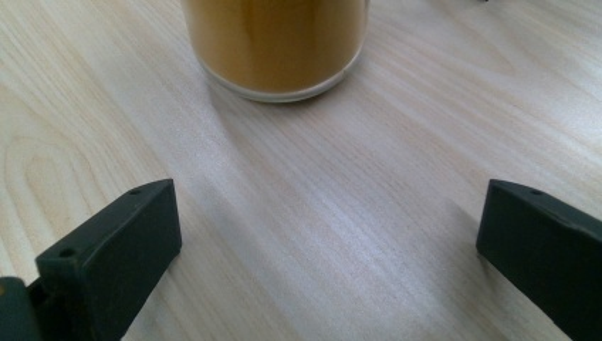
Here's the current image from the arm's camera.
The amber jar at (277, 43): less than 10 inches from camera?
Yes.
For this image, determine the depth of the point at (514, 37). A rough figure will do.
About 7 inches.
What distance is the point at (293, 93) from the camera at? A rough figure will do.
About 6 inches.
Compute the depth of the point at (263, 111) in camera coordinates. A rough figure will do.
About 6 inches.
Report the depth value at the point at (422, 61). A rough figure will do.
About 7 inches.
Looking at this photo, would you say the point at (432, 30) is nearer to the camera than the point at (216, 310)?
No.
